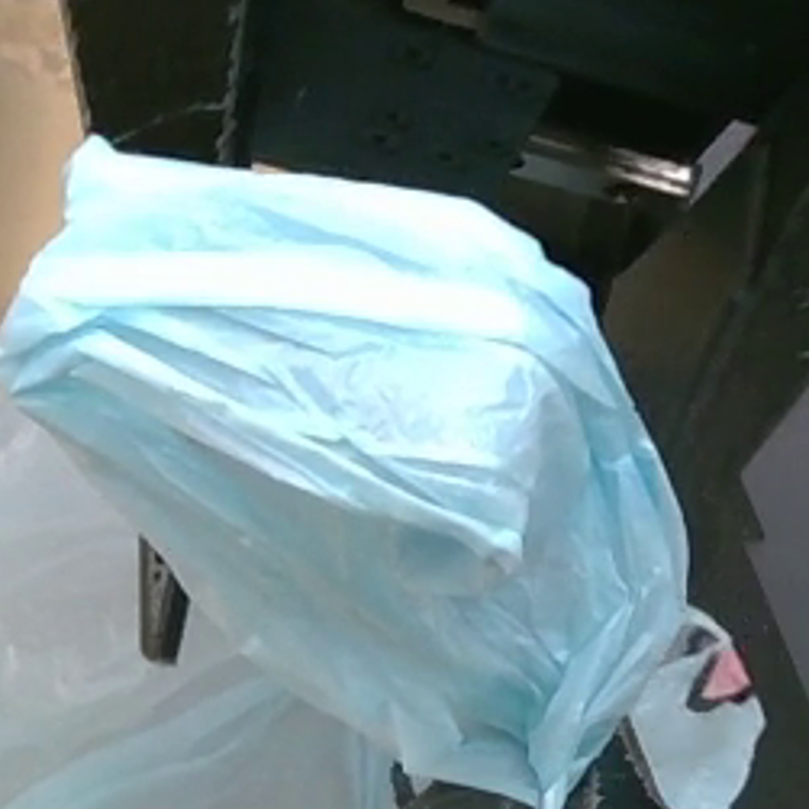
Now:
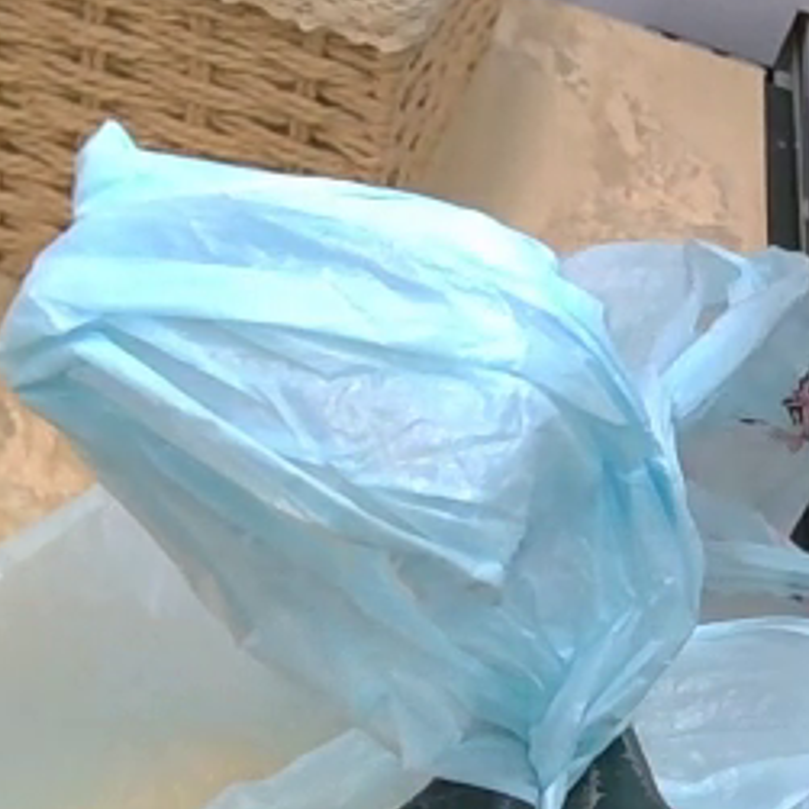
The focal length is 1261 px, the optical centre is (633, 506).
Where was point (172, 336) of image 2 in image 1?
moved
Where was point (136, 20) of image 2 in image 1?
out of view
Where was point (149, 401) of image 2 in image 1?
moved
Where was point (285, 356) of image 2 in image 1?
moved
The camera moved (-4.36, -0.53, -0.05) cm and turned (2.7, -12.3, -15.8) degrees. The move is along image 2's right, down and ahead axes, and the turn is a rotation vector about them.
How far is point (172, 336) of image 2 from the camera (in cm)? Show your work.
Same point in image 1: it moved, so can't triangulate
Estimated depth ≈ 9.4 cm
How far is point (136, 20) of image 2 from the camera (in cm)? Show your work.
Same point in image 1: out of view, so can't triangulate
Estimated depth ≈ 35.8 cm
